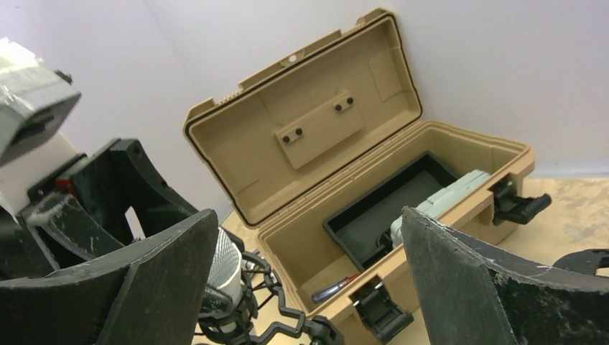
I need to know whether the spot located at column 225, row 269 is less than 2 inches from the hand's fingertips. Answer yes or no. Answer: No.
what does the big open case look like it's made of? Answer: hard plastic
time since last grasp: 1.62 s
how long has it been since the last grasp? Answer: 1.62 s
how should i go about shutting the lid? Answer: swing it down gently, then latch it
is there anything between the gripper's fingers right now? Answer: no, it's not gripping anything
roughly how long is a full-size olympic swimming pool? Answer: an olympic pool is 50 metres long.
